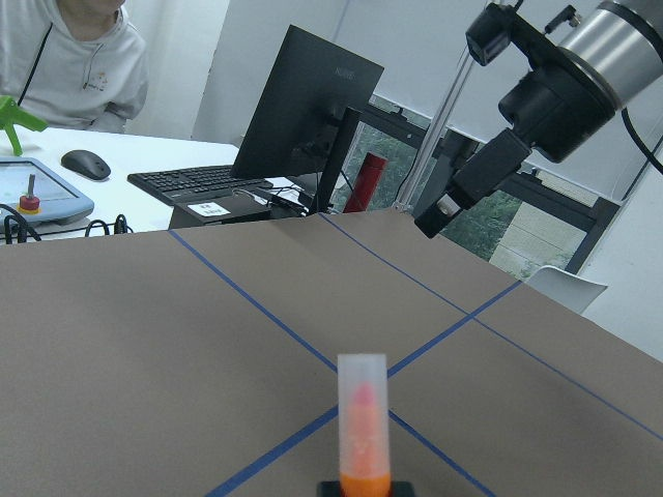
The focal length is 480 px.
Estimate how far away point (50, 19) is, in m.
1.159
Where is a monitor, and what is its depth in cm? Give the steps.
Position in the image: (318, 88)
Edge pixels: (283, 176), (336, 46)
Span in the image = sqrt((336 - 283)**2 + (176 - 46)**2) = 140 px
True span ~ 31.1 cm
Depth = focal length * true span / span in the image = 480 * 31.1 / 140 = 106.6 cm
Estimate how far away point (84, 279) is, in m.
0.567
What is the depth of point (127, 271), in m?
0.616
